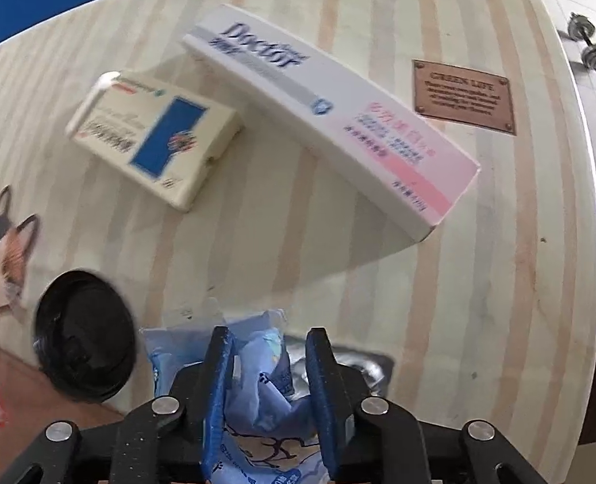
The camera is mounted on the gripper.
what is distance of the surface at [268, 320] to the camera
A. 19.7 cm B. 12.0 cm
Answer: B
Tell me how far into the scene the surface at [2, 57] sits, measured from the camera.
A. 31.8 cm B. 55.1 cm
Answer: A
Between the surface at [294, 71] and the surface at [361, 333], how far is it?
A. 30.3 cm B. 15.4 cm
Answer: B
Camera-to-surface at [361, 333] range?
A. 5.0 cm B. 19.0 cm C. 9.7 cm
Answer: B
